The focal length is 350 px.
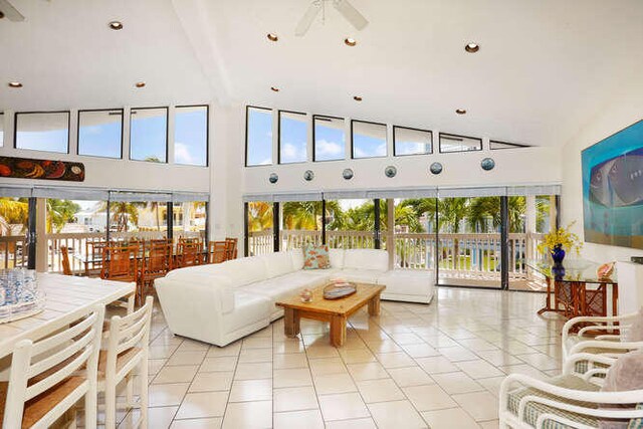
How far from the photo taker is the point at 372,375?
2.95m

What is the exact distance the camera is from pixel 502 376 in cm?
291

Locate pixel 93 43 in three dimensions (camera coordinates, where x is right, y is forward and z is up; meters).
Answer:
(-3.05, 4.65, 2.29)

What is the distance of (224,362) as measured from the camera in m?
3.22

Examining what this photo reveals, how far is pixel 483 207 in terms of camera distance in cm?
711

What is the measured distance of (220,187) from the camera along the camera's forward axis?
26.7ft

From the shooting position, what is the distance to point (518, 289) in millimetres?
6191

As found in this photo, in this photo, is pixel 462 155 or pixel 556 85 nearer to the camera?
pixel 556 85

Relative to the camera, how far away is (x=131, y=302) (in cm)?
222

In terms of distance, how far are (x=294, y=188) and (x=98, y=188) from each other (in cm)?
393

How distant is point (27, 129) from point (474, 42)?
24.9ft

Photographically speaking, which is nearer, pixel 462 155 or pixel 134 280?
pixel 134 280

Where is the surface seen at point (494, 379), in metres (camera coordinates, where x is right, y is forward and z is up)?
(1.43, 2.87, -1.36)

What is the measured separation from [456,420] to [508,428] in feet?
1.80

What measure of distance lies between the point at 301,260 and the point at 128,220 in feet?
13.7

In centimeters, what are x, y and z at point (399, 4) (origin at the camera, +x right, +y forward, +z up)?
(73, 323, 196)

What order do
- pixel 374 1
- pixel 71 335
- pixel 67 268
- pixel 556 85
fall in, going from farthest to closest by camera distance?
pixel 67 268
pixel 556 85
pixel 374 1
pixel 71 335

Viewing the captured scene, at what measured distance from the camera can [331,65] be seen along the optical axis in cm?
489

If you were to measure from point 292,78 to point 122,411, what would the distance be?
5.09 m

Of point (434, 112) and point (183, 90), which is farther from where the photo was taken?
point (183, 90)

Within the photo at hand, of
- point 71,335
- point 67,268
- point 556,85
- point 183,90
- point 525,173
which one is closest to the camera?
point 71,335

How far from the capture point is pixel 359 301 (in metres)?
3.91

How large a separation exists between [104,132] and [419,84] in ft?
20.6
